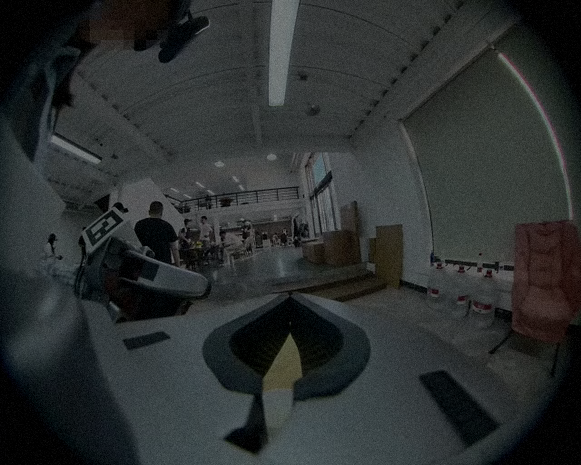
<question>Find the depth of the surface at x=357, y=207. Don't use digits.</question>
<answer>two hundred thirty-two centimetres</answer>
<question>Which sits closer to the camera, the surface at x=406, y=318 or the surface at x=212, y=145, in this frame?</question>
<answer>the surface at x=406, y=318</answer>
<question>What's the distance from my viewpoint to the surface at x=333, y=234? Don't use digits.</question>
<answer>two hundred thirty-eight centimetres</answer>
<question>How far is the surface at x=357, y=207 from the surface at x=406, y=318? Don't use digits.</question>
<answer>one hundred eighty-six centimetres</answer>
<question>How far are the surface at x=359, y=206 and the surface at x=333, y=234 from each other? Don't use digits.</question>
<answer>seventy-six centimetres</answer>
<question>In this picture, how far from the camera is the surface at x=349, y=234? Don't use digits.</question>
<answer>two hundred forty-four centimetres</answer>
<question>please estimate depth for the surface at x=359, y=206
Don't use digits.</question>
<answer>two hundred forty-two centimetres</answer>
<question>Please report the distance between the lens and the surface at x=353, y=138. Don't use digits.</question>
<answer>two hundred eight centimetres</answer>
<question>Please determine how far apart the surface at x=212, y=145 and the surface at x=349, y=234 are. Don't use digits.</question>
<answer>two hundred eighty-seven centimetres</answer>
